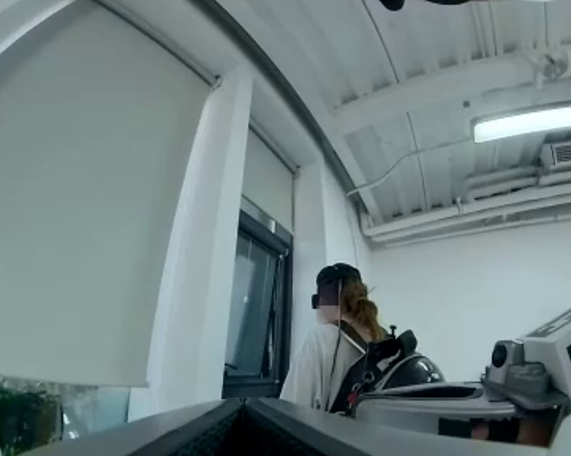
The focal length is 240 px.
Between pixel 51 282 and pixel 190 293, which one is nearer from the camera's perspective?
pixel 51 282

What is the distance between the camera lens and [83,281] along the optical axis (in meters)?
0.436

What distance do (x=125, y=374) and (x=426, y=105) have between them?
2.080m

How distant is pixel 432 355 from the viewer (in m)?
2.040

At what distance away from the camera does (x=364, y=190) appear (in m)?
2.244

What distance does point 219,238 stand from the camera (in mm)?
648

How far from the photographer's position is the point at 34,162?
1.303ft

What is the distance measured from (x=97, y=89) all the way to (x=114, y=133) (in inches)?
7.07

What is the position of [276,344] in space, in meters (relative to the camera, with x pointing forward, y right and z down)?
(1.184, -0.035, 0.620)

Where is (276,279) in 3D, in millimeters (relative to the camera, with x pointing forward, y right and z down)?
(1367, -50, 295)

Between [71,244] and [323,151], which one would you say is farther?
[323,151]

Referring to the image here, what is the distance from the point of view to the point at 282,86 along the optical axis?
148.3 cm

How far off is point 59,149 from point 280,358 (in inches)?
51.15

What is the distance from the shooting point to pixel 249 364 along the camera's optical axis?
1037mm

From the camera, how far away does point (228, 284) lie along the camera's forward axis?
0.623m

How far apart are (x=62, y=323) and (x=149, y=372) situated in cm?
28.0

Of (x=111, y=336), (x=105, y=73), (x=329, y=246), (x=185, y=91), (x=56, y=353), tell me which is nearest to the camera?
(x=56, y=353)

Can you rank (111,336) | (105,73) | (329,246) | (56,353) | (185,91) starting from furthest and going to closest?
(329,246), (185,91), (105,73), (111,336), (56,353)

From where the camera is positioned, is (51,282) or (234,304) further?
(234,304)

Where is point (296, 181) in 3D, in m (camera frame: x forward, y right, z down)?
(1.729, 0.080, -0.329)

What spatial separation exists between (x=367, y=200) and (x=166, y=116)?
1.957 metres

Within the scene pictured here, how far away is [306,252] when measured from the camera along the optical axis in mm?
1439

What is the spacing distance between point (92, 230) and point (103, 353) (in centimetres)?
32.4
